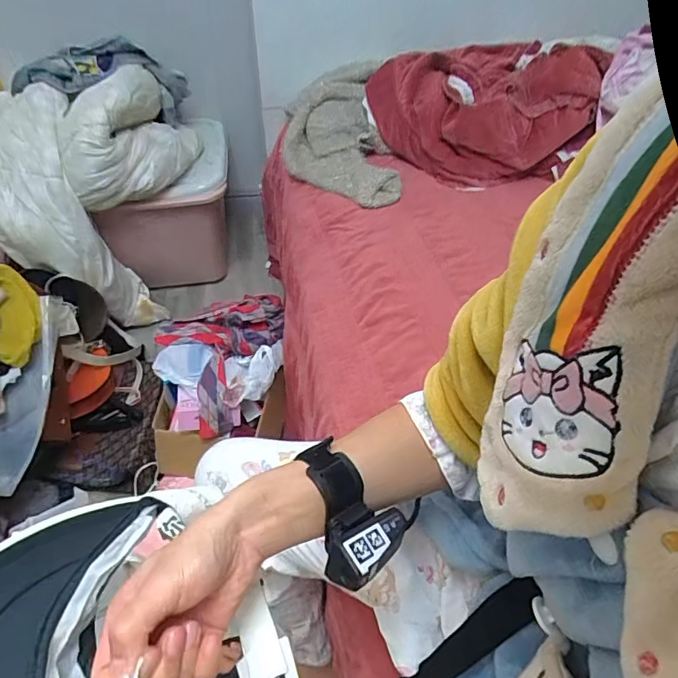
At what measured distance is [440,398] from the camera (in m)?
0.400

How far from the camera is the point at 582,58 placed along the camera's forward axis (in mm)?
1080

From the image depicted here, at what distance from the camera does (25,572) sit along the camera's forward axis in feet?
0.873

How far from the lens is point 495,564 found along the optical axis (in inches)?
15.95

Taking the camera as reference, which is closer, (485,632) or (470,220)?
(485,632)

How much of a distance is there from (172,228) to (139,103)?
1.091 ft

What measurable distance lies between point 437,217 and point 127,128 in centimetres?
79.0

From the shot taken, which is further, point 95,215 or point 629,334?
point 95,215

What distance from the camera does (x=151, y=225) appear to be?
1.337 meters

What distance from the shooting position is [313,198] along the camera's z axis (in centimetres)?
105.3

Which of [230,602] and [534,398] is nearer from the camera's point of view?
[534,398]

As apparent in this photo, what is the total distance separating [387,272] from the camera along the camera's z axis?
89.5 centimetres

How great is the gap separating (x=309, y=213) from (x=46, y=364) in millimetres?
593

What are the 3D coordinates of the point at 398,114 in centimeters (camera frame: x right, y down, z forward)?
(14.0, -52.7, 113.1)

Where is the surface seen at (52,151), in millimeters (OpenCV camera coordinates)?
(-670, -437, 1123)

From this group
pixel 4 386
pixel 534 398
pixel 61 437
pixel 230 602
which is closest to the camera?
pixel 534 398

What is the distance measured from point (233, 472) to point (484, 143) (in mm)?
892

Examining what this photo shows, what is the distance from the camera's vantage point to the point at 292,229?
1.060m

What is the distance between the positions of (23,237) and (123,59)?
1.666 feet

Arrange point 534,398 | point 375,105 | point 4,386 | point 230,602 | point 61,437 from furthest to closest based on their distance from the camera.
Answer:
point 375,105 > point 61,437 > point 4,386 > point 230,602 > point 534,398

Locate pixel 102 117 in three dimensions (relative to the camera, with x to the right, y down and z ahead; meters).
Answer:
(-0.541, -0.507, 1.099)

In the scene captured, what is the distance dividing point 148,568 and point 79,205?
1099 millimetres

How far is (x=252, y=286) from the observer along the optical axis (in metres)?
1.584
